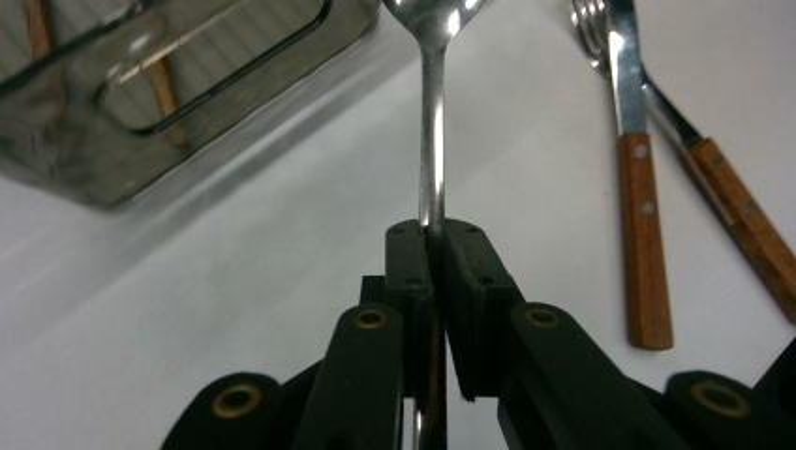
Prompt: How much does the knife handle at (650, 332) measure along its longest side?
(A) 301mm
(B) 98mm
(C) 172mm
(D) 56mm
Response: B

